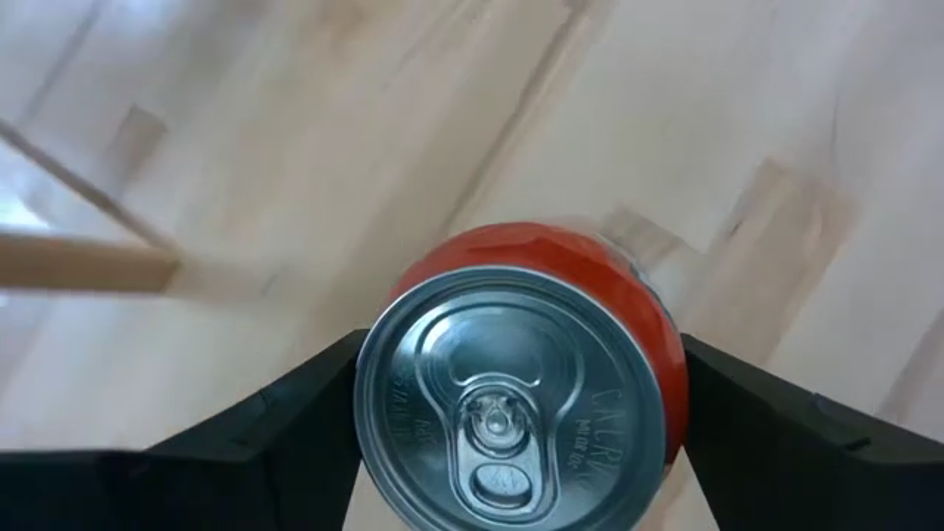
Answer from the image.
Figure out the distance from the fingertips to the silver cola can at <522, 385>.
3.1 cm

